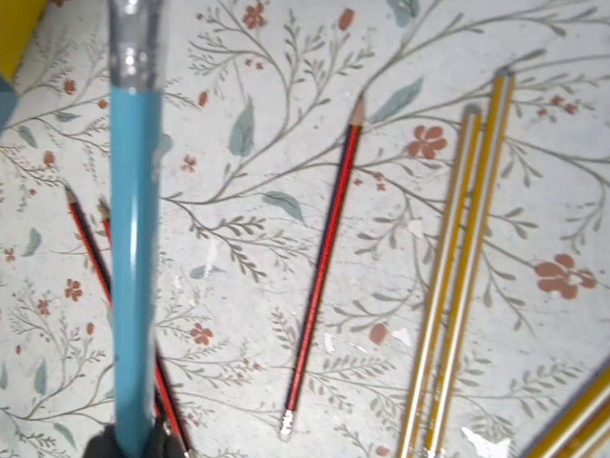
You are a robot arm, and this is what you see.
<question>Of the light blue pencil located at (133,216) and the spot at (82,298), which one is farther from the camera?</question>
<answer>spot at (82,298)</answer>
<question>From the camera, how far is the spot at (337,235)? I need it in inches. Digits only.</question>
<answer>10.7</answer>
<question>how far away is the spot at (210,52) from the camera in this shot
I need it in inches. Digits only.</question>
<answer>10.5</answer>
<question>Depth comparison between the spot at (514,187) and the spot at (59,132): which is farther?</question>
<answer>spot at (59,132)</answer>
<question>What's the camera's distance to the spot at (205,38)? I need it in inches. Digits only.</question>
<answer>10.5</answer>
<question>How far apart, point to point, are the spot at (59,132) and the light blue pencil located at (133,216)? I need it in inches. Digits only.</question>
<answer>11.1</answer>
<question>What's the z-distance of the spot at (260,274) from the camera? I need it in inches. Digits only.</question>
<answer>11.2</answer>
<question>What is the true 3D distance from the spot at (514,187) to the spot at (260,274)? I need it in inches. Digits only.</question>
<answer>4.9</answer>
